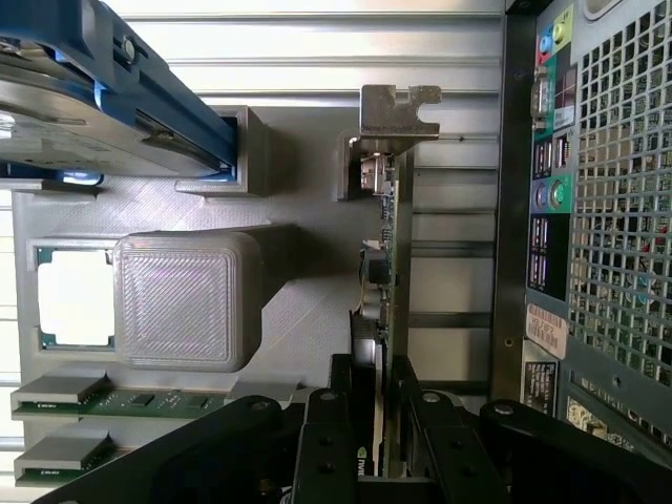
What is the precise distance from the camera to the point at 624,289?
0.444 ft

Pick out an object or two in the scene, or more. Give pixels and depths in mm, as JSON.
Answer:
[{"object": "grey parts holder", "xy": [306, 305], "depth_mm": 226}, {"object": "gpu", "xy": [385, 264], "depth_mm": 156}, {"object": "processor", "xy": [74, 297], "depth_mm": 213}]

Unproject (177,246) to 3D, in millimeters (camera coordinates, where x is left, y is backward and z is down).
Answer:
(31, -82, -2)

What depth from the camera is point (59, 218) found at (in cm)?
22.5

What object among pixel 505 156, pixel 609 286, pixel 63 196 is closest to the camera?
pixel 609 286

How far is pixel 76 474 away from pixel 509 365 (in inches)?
9.15

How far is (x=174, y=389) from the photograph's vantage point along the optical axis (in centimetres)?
23.2

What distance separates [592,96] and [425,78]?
0.089 m

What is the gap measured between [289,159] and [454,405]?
154 millimetres

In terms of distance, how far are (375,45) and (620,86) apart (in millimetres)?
124

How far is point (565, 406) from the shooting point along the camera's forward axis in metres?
0.207

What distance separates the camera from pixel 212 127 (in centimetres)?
15.6

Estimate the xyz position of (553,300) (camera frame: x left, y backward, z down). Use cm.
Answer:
(-9.7, -18.2, 2.0)

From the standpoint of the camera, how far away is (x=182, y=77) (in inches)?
8.85

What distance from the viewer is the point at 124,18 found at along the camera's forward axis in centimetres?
22.4

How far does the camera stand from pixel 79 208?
224 mm

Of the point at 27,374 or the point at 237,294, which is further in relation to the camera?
the point at 27,374
